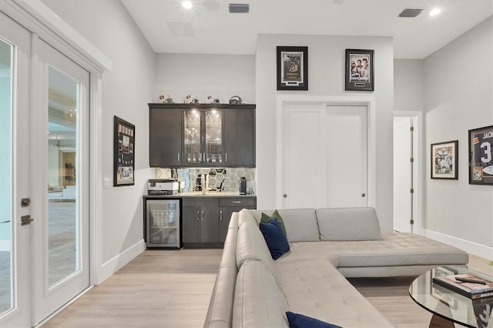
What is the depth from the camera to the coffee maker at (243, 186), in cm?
477.7
